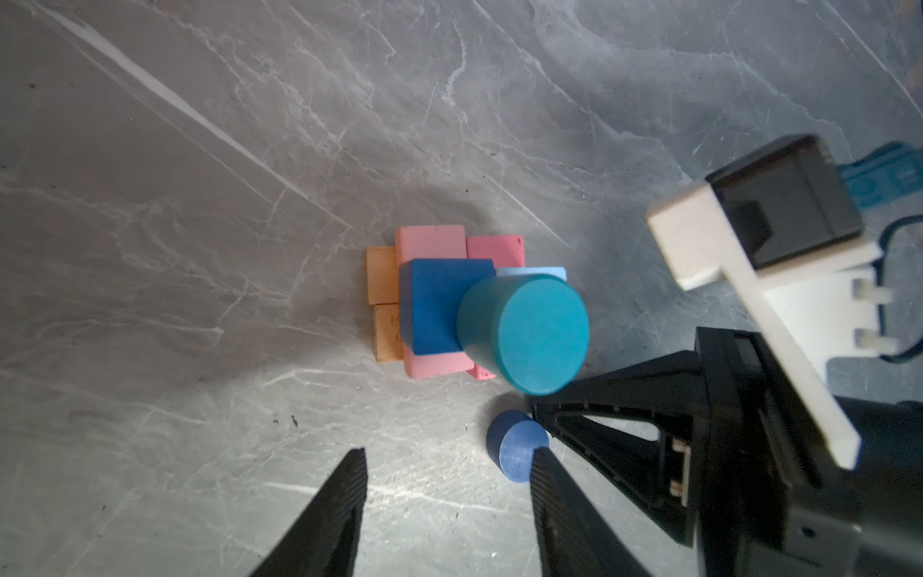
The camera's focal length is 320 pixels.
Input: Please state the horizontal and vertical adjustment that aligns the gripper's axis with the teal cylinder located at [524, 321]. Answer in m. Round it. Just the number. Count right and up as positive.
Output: 0.02, 0.04
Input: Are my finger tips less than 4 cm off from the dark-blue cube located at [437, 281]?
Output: nope
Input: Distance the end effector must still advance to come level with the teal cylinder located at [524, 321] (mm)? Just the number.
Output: 9
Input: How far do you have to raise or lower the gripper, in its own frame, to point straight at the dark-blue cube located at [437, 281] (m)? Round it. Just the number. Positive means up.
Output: 0.04
